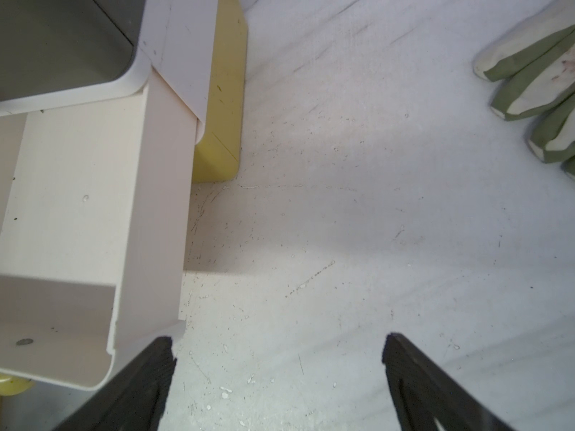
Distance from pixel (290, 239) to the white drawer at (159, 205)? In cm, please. It comes to 12.7 centimetres.
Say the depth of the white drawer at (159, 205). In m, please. About 0.142 metres.
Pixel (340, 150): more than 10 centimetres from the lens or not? Yes
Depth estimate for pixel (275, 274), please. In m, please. 0.233 metres from the camera.
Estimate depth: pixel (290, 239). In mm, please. It's 237 millimetres away.
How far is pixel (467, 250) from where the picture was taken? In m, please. Estimated at 0.209 metres.
